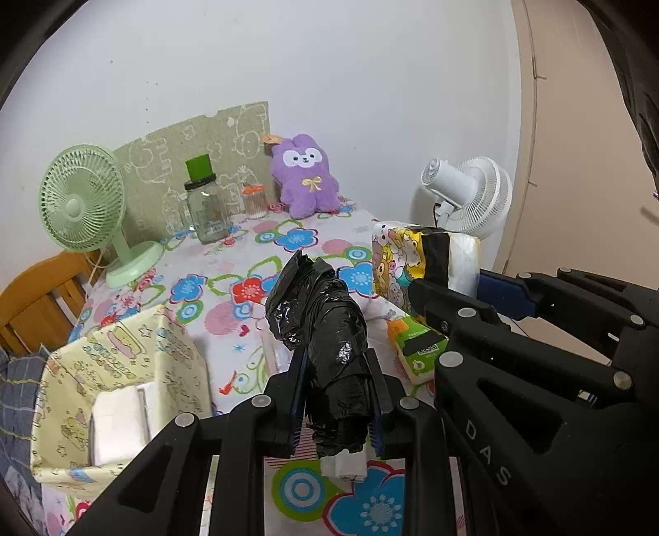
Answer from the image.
distance from camera to point <386, 203>? Measure in inches. No need to be exact. Format: JSON
Answer:
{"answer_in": 31}
What distance is there between point <386, 203> and point <431, 424>? Measure in inches. No need to be exact. Format: JSON
Answer:
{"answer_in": 32}
depth from camera for point <177, 255>
Measure in inches. No need to be exact. Format: JSON
Answer:
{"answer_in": 19}
camera to point <178, 138> distance pls
Measure in inches. No need to be exact. Format: JSON
Answer:
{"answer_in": 18}
What's the depth to point <301, 173>? Measure in inches. No need to be exact. Format: JSON
Answer:
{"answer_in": 20}
quick check: point <274, 98> or point <431, 424> closer to cam? Format: JSON
Answer:
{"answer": "point <431, 424>"}
Estimate the camera's range to point <519, 147>. Measure in inches. No need to be exact. Format: JSON
Answer:
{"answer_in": 30}
